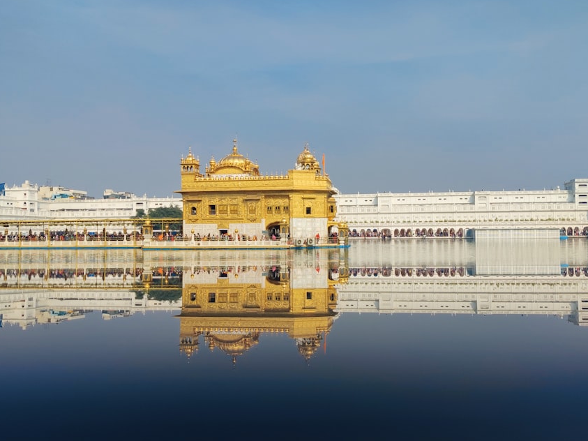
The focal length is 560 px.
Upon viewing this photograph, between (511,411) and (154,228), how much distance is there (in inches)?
2872

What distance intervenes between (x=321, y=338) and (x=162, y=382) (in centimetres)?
314

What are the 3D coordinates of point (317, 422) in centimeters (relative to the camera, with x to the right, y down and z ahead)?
(20, 180, 499)

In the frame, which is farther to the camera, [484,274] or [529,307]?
[484,274]

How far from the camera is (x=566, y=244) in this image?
177ft

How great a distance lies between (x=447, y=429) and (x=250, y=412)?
179 cm

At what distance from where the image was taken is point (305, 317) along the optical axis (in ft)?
35.0

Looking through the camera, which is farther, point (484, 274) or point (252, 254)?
point (252, 254)

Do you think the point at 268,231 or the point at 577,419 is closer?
the point at 577,419

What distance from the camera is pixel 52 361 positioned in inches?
296

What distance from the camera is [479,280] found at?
18.2 m

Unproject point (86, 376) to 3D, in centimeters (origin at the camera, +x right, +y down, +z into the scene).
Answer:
(-250, 188, 672)

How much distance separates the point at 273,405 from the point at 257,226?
4111cm

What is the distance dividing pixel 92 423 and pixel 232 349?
10.2ft

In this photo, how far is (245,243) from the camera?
42159mm

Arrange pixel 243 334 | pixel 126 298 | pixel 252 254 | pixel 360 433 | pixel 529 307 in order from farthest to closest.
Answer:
pixel 252 254 > pixel 126 298 > pixel 529 307 > pixel 243 334 > pixel 360 433

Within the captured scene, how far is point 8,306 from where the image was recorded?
1312cm

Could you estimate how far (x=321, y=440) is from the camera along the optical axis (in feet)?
15.1

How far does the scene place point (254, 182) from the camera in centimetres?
4677

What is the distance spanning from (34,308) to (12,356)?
5.29m

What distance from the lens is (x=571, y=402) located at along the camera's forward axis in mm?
5524

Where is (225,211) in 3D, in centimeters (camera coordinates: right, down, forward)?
(-575, -73, 4724)

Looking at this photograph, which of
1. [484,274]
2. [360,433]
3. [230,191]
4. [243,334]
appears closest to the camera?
[360,433]
